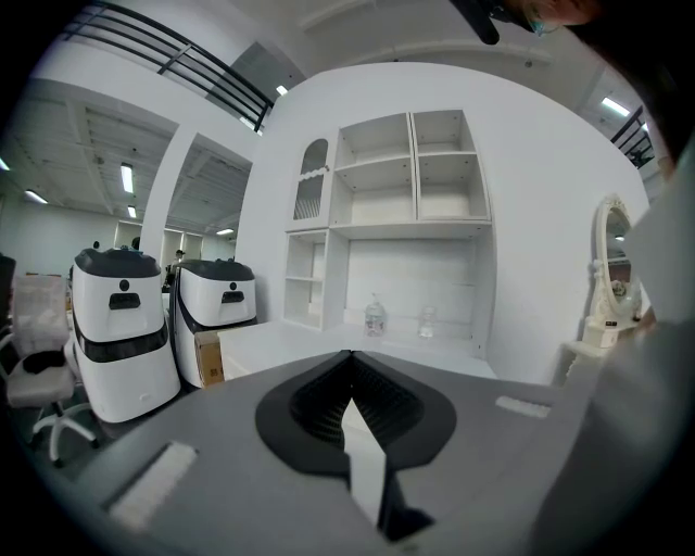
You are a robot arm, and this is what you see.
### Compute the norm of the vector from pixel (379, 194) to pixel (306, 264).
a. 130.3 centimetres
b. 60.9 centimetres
b

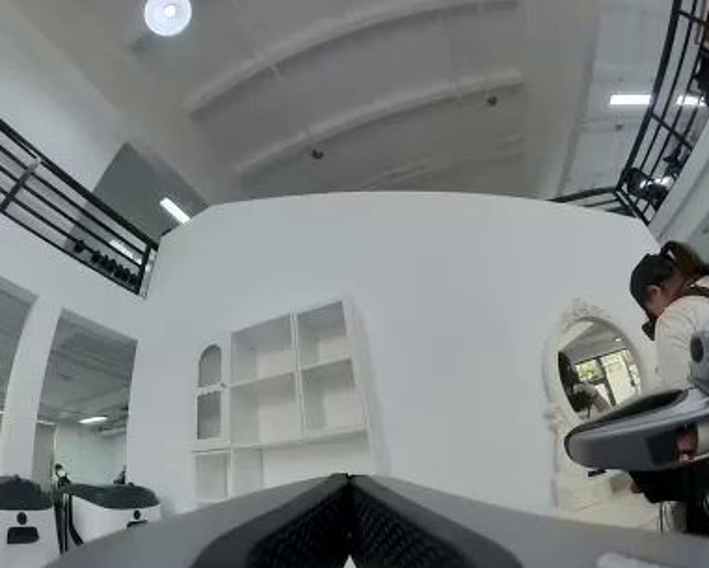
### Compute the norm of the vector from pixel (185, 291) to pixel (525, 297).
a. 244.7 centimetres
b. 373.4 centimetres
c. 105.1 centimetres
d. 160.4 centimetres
a

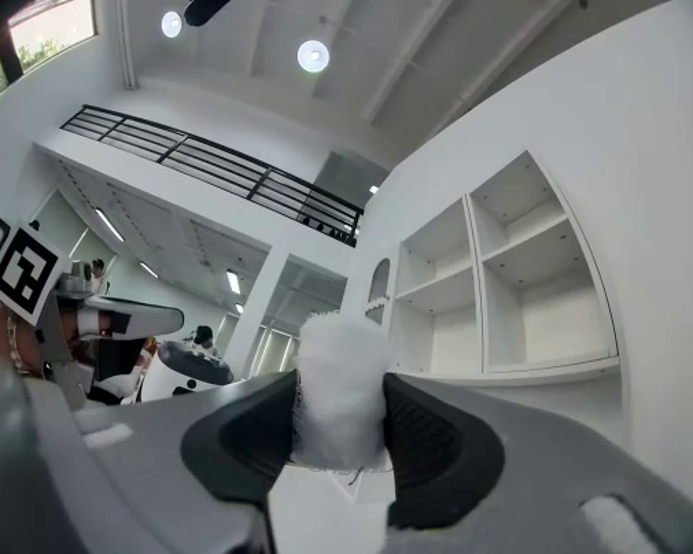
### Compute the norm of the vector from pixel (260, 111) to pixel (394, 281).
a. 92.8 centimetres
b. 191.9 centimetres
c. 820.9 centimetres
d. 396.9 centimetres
d

